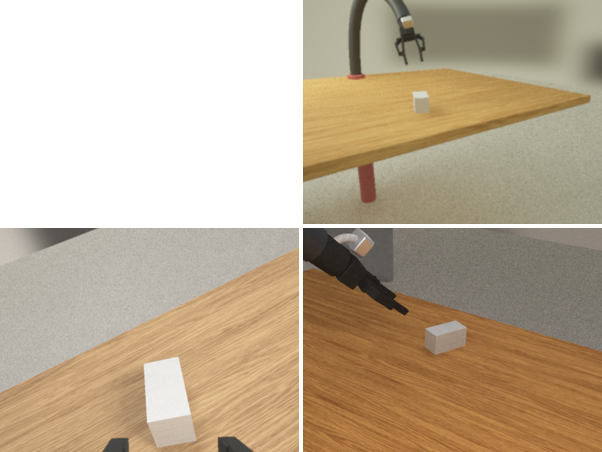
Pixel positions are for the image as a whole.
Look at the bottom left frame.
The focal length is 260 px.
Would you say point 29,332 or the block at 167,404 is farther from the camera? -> Probably point 29,332.
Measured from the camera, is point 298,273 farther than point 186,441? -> Yes.
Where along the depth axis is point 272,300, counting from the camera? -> Around 44 cm.
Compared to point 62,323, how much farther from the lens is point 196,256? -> Point 196,256 is farther by 44 cm.
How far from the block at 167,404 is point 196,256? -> It's about 251 cm.
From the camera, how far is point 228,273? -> Estimated at 216 cm.
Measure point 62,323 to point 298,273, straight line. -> Around 192 cm.
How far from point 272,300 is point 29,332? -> They're about 209 cm apart.
